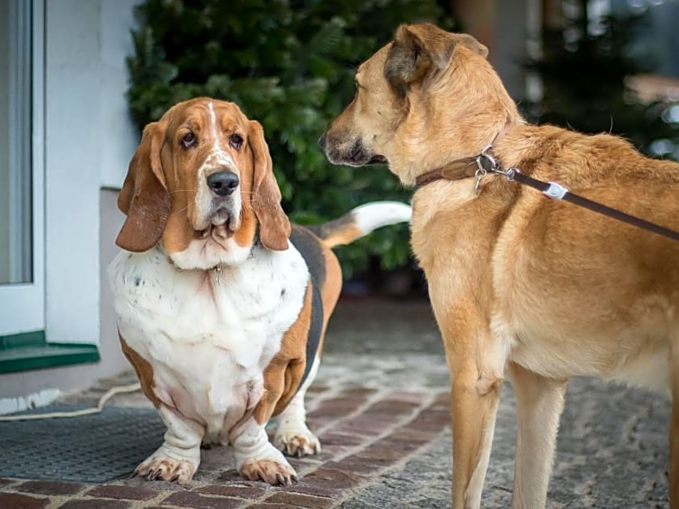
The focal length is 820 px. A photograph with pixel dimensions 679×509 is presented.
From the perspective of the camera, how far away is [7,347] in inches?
186

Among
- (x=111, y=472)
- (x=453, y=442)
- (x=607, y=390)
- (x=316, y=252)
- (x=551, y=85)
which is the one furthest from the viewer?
(x=551, y=85)

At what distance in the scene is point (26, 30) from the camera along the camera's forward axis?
4.97 meters

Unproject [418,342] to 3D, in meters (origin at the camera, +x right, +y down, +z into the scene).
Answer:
(0.76, 0.84, 7.80)

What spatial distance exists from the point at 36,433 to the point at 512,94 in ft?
24.8

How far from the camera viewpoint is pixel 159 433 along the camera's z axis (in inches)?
160

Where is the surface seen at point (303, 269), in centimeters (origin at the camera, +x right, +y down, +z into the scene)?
(-16, 6, 351)

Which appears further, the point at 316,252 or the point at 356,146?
the point at 316,252

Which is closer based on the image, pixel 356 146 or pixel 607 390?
pixel 356 146

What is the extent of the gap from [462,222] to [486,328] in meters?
0.39

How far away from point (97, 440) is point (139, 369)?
2.64 feet

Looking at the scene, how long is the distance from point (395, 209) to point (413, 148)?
1175 millimetres

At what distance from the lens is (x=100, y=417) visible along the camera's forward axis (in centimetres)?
437

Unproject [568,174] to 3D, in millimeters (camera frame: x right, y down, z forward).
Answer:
(777, -273, 2770)

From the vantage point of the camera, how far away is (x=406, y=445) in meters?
4.28

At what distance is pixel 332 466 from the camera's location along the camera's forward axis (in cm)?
370

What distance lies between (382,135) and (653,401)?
3264 millimetres

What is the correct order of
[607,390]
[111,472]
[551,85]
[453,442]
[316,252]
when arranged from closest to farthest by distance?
[453,442], [111,472], [316,252], [607,390], [551,85]

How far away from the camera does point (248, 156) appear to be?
327 cm

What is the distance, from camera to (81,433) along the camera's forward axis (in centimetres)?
402

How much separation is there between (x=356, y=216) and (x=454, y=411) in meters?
1.71

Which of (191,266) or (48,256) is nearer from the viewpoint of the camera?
(191,266)

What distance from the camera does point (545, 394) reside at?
3084mm
